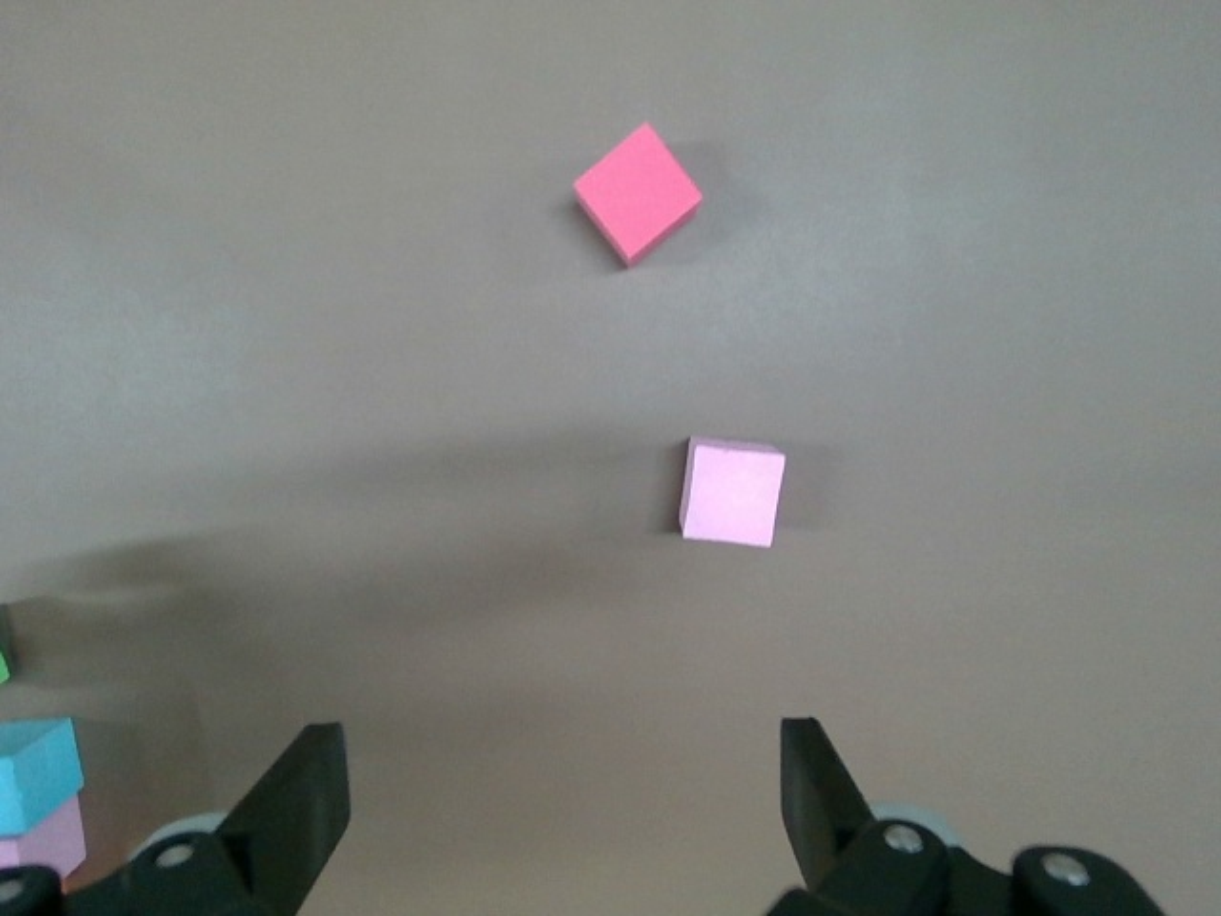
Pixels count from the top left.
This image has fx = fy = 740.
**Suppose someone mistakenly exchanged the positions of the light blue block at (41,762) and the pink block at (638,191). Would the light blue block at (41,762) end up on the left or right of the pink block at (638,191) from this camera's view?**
Right

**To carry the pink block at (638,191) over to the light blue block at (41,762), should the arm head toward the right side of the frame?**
No

